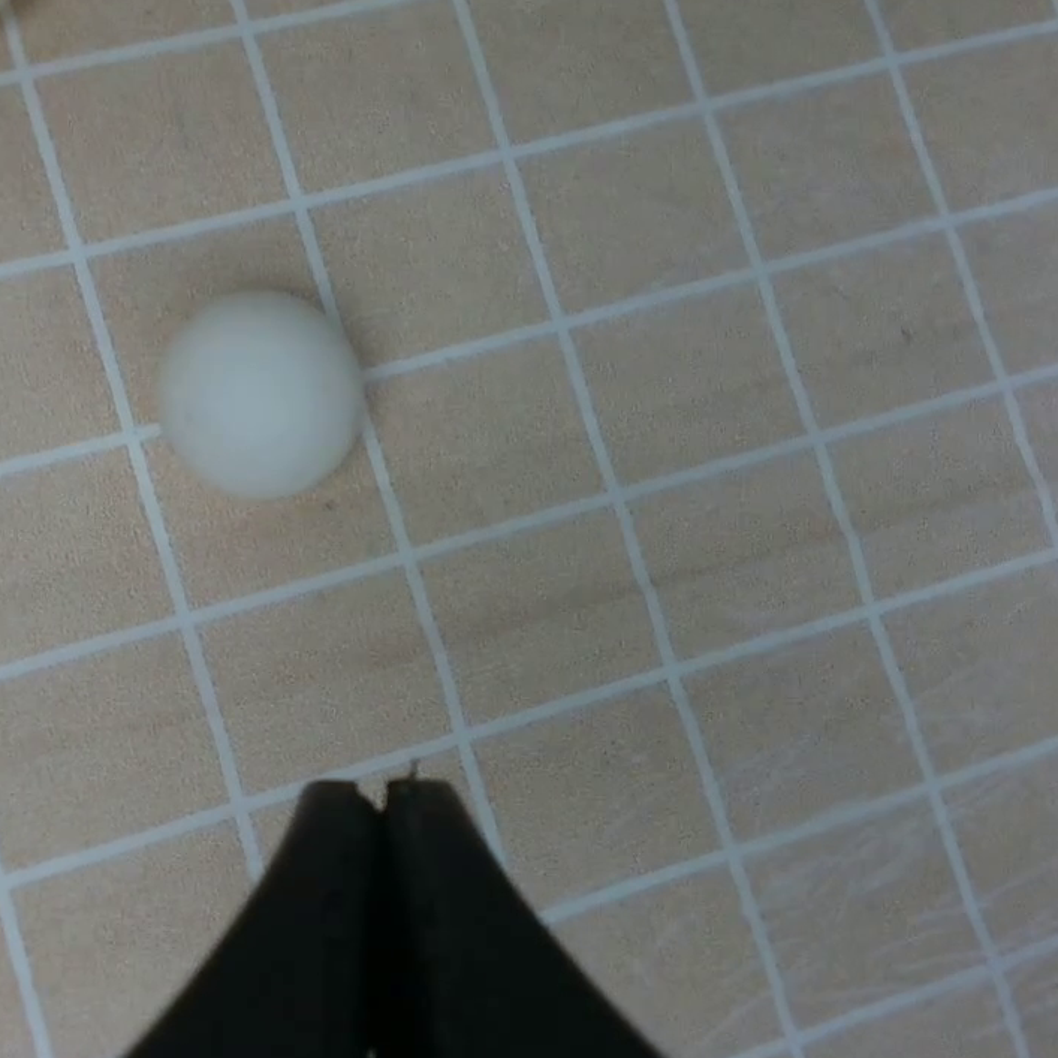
Q1. Checking: how far is the white ball at [259, 385] from my camera right now?
A1. Roughly 24.7 centimeters

Q2. I'm about to grab the white ball at [259, 385]. How wide is it?
A2. Roughly 3.8 centimeters

